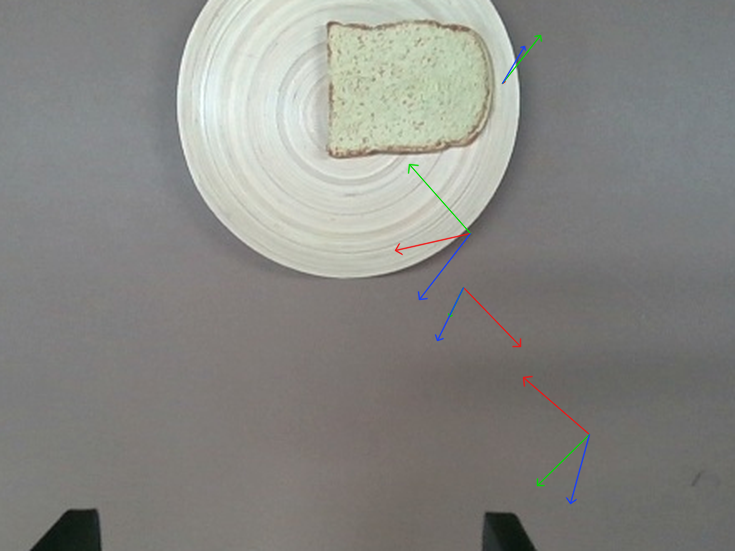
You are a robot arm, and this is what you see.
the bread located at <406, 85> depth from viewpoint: 58.1cm
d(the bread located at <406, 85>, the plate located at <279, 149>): 12.9cm
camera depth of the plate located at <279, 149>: 60.8cm
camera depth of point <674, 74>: 61.4cm
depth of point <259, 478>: 65.5cm
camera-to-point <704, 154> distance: 62.2cm
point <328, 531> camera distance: 66.2cm
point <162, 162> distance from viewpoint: 62.2cm
